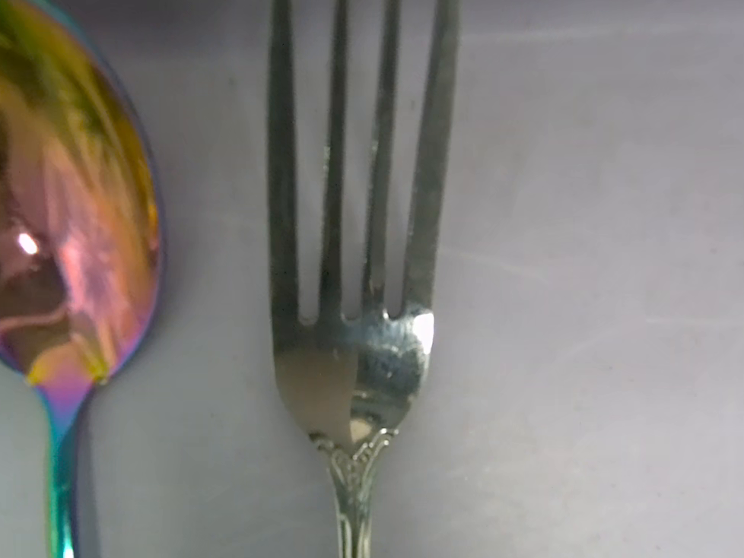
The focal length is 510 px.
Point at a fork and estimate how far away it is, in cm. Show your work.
Location: (351, 365)
Opposite edges: (273, 353), (428, 362)
Size in the image = √((428 - 273)² + (362 - 353)²) = 155 px
True size ≈ 2.6 cm
Depth = focal length · true size / size in the image = 510 · 2.6 / 155 = 8.6 cm
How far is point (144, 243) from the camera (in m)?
0.074
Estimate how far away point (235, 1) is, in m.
0.080
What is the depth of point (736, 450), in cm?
9.9
